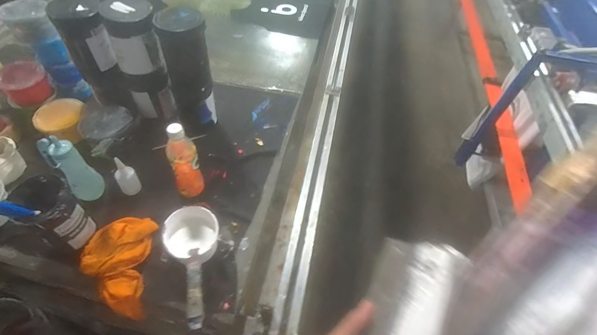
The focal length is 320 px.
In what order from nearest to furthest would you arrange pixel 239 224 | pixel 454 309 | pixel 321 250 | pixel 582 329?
pixel 582 329
pixel 454 309
pixel 239 224
pixel 321 250

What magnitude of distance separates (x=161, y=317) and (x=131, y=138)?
0.46 metres

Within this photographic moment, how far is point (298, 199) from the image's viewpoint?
78.3 centimetres

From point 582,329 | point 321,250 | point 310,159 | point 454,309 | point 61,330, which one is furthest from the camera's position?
point 321,250

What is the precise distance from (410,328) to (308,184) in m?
0.52

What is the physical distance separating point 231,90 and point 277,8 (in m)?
0.64

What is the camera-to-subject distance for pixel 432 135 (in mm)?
2218

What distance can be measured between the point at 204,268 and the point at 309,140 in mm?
445

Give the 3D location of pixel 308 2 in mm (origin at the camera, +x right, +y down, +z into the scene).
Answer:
(43, -811, 1548)

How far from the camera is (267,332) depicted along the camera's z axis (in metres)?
0.60

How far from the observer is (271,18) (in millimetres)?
1413

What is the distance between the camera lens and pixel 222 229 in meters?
0.74

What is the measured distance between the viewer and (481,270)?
1.215ft

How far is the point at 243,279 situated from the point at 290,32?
110.2 cm

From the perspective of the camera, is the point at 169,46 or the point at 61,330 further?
the point at 61,330

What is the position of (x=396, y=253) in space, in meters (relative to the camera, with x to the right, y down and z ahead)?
(0.117, 0.104, 0.390)

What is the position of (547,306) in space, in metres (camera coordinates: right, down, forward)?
(0.249, 0.140, 0.334)

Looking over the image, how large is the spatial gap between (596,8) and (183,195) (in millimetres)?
1794

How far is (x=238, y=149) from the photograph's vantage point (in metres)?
0.90

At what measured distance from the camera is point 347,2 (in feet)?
4.81

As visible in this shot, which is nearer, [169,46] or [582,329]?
[582,329]

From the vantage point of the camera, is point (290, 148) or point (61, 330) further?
point (61, 330)

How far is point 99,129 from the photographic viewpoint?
81.2 centimetres
